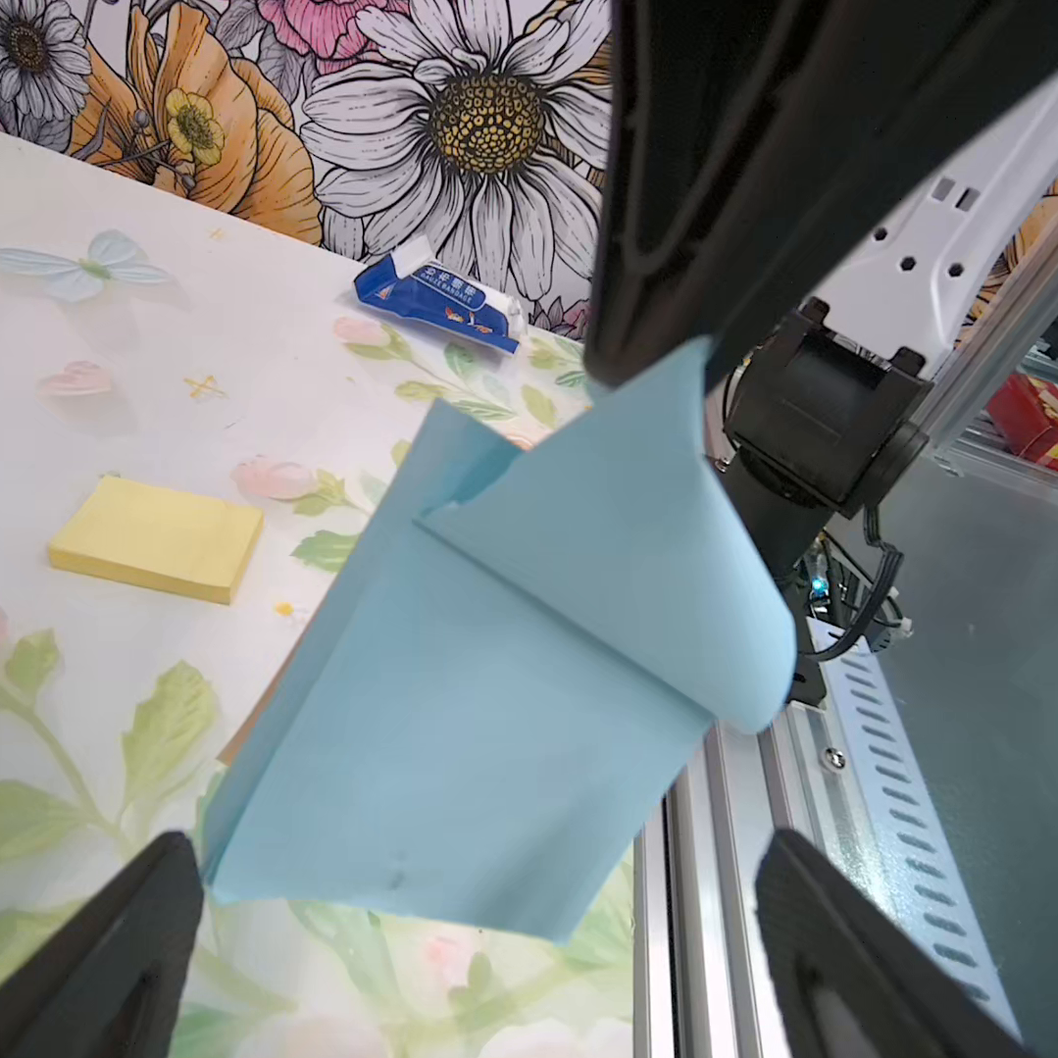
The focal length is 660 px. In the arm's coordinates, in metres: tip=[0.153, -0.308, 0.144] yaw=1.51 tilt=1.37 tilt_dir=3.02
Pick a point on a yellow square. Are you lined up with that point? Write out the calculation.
Yellow square: pixel (156, 537)
Going straight down, the gripper lands: below the image
Error right in the image ≈ -0.116 m
Error up in the image ≈ 0.183 m
Image right, in the arm's axes = (cos(yaw), sin(yaw)) = (cos(1.51), sin(1.51)) = (0.061, 0.998)
Image up, in the arm's axes = (-sin(yaw), cos(yaw)) = (-0.998, 0.061)
Move = error right × image right + error up × image up = -0.116 × (0.061, 0.998) + 0.183 × (-0.998, 0.061) = (-0.190, -0.105) m
Goal = tip + move = (0.153, -0.308) + (-0.190, -0.105) = (-0.037, -0.413) m
Length of the move = √((-0.190)² + (-0.105)²) = 0.217 m
Lined up (within 0.02 m)? 0.217 ≥ 0.02, so no
